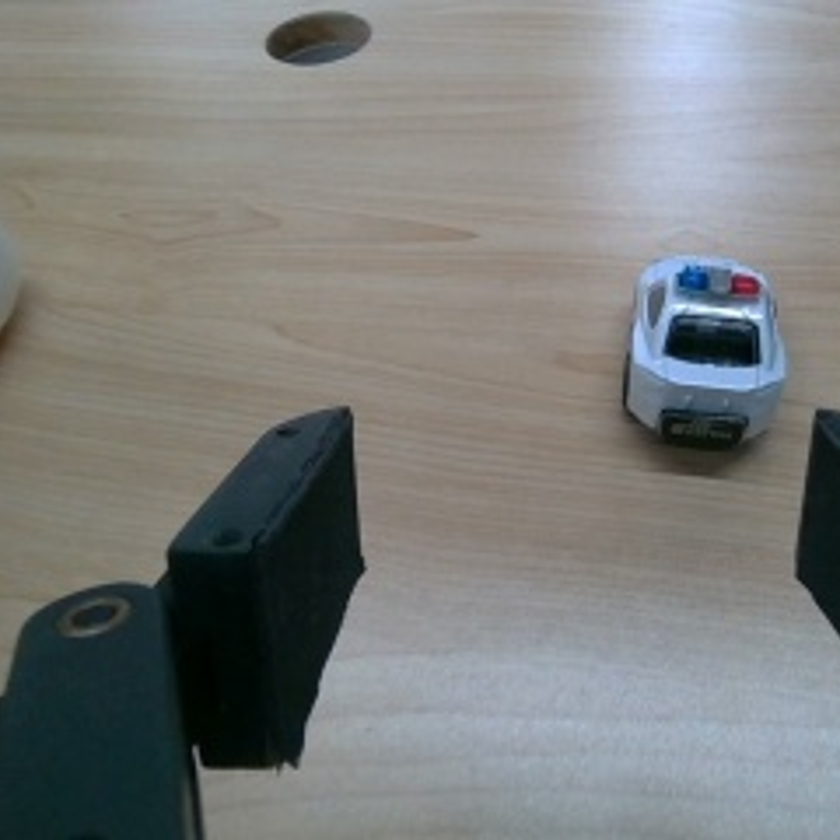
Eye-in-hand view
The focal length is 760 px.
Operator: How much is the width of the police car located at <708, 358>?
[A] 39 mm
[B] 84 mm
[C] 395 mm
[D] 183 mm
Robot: A
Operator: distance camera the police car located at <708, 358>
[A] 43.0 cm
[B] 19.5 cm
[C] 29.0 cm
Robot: B
